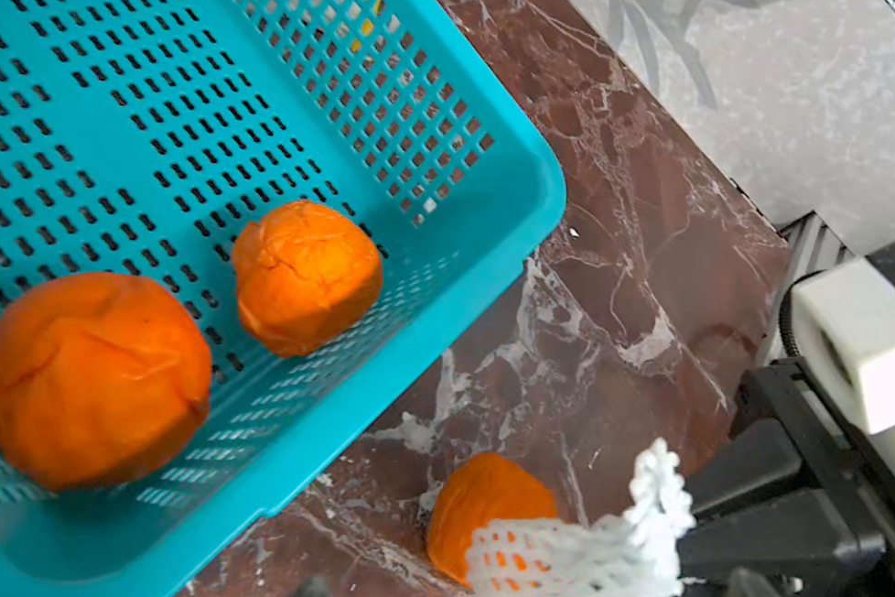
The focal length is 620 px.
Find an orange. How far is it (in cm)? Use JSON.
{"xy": [94, 366], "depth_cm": 20.4}
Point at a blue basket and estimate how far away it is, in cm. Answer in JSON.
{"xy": [46, 23], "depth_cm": 30.7}
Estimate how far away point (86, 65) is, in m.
0.310
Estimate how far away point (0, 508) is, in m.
0.173
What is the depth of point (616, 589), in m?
0.181
